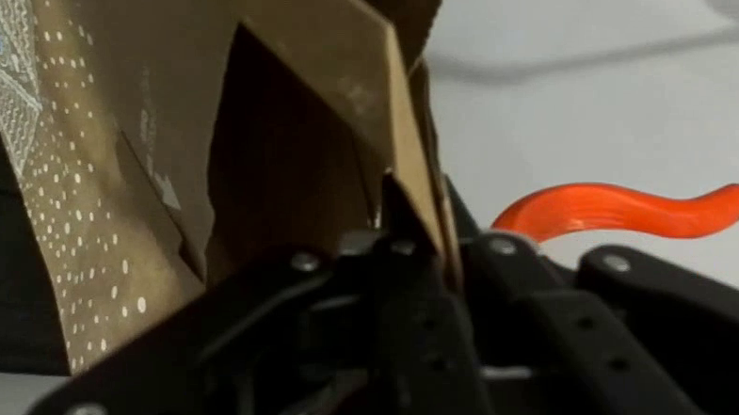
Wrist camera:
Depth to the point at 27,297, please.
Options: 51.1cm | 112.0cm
112.0cm
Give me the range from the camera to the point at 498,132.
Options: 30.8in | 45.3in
30.8in
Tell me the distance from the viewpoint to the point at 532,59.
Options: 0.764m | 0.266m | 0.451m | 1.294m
0.764m
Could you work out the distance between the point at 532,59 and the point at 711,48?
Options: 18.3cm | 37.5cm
18.3cm
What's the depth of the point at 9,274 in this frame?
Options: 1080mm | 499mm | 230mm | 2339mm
1080mm
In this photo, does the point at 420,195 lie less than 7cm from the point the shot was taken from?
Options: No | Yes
No
